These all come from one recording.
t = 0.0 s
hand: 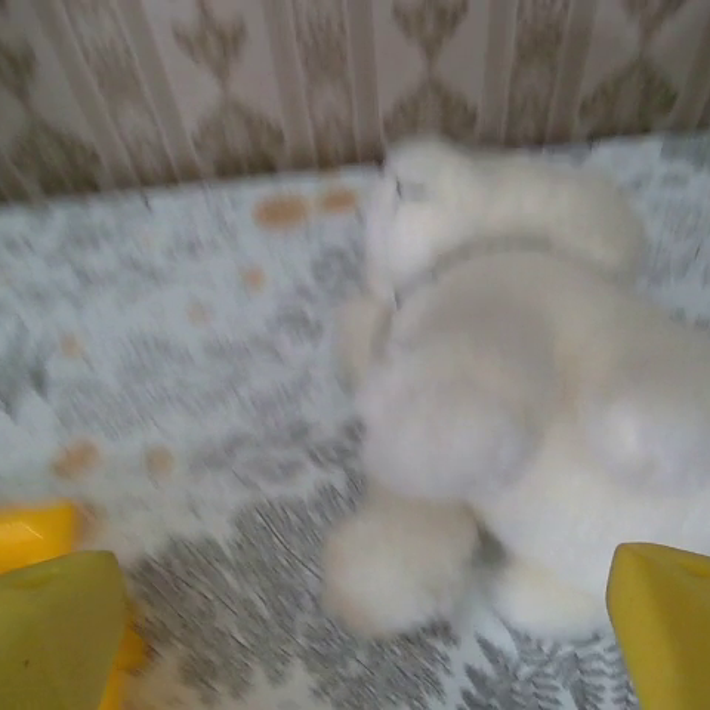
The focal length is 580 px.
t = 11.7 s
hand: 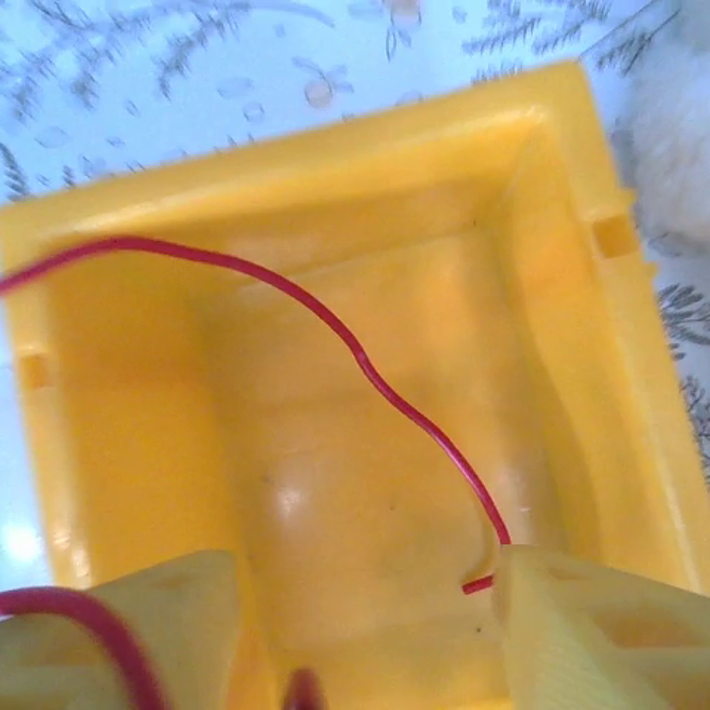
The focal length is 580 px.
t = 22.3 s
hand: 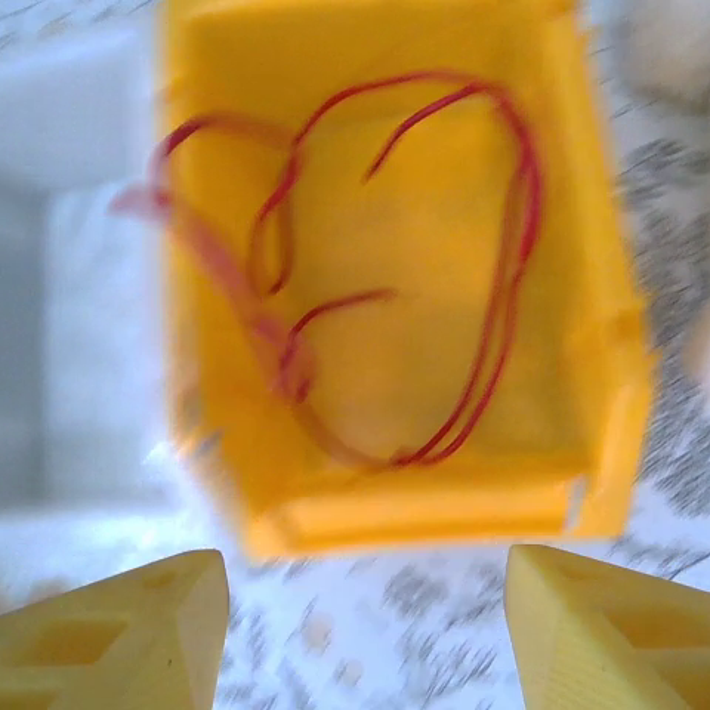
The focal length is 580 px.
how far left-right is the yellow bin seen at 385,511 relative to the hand 0.7 cm to the right
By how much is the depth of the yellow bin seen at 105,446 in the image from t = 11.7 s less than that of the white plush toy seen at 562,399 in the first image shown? 4.6 cm
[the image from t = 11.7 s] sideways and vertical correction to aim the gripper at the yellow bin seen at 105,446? 5.5 cm to the left / 0.2 cm up
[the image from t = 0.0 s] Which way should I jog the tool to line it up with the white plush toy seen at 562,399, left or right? right
